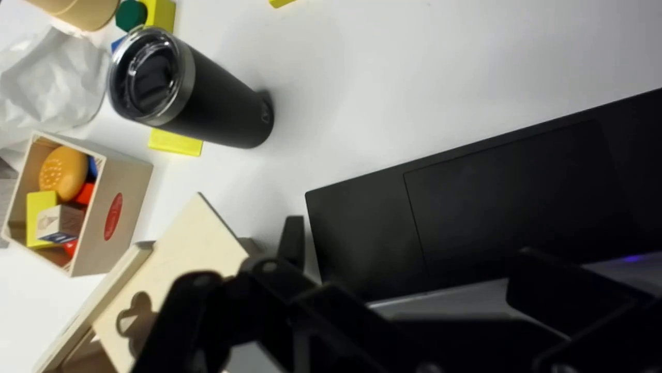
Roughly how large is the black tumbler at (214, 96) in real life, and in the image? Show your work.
Physical span: about 14.7 cm
Edge pixels: (111, 62), (273, 116)
Apparent span = sqrt((273 - 111)^2 + (116 - 62)^2) = 171 px
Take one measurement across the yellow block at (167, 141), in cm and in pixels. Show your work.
Physical span: about 6.1 cm
Edge pixels: (149, 137), (201, 150)
Apparent span = sqrt((201 - 149)^2 + (150 - 137)^2) = 54 px
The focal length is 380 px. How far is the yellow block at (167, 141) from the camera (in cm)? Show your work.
Depth = focal length * physical span / apparent span = 380 * 6.1 / 54 = 42.9 cm
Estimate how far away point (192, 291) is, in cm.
10.3
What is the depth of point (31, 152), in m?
0.447
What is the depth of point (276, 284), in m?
0.107
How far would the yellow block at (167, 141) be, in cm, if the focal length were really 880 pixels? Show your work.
Depth = focal length * physical span / apparent span = 880 * 6.1 / 54 = 99.4 cm
